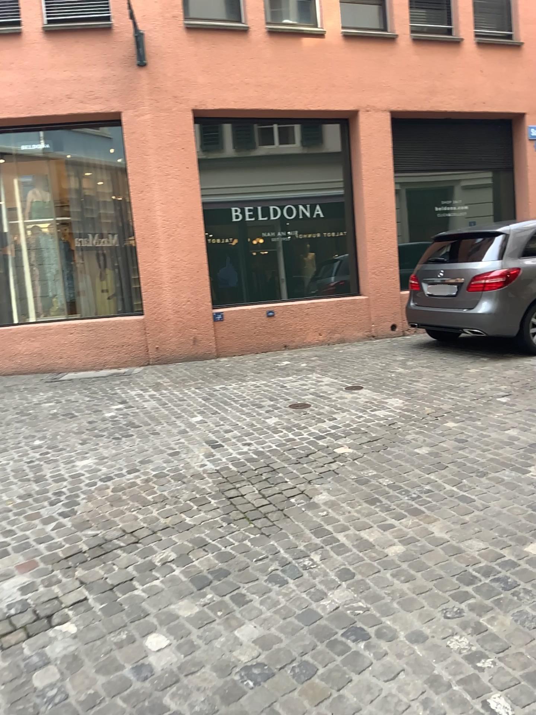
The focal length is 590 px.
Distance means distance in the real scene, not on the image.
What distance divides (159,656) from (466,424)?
2958 millimetres

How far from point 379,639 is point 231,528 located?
111cm

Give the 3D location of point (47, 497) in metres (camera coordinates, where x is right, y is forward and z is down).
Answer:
(-1.33, 3.59, 0.89)

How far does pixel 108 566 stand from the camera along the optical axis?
2799 millimetres

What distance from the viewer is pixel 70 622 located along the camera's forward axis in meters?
2.40

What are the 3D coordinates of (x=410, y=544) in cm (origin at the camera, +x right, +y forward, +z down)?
(68, 283, 93)

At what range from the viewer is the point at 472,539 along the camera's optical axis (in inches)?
111

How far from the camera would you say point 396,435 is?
433 cm

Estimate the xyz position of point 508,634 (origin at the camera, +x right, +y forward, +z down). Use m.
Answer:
(0.88, 2.18, 1.04)

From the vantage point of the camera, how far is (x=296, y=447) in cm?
429

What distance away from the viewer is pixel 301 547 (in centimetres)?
289

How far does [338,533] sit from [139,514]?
3.67 feet

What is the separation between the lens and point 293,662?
6.90 feet

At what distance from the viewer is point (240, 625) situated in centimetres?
232

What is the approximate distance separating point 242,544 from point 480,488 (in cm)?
138

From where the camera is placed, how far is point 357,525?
3070 mm
